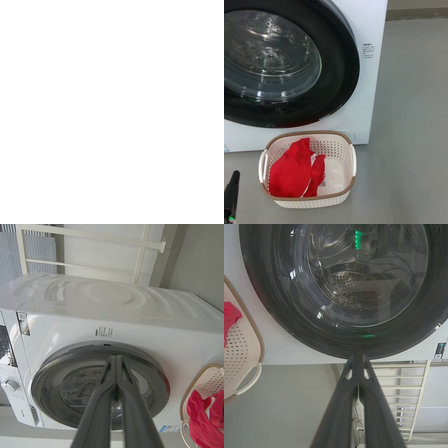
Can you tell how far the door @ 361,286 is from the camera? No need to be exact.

42 cm

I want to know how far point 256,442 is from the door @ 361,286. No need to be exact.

82 cm

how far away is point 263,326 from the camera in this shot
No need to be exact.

51 cm

